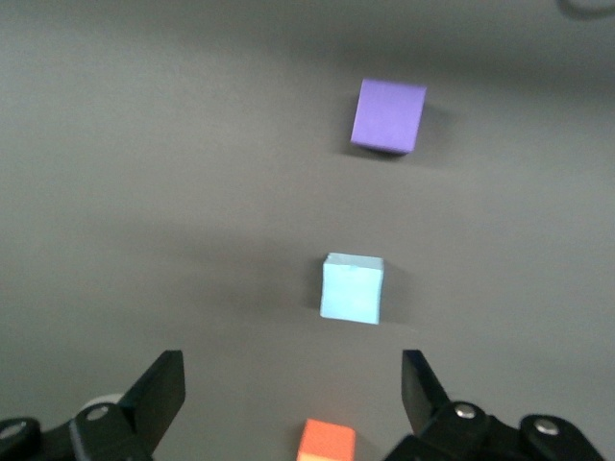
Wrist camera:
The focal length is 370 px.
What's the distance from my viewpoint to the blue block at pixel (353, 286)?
Somewhere near 38.9 centimeters.
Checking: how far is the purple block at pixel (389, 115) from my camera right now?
I'd say 36.7 centimeters.
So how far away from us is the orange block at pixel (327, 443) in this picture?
Roughly 44.8 centimeters from the viewpoint.
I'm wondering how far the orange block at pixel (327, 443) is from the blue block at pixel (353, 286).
21.0 centimeters or so.
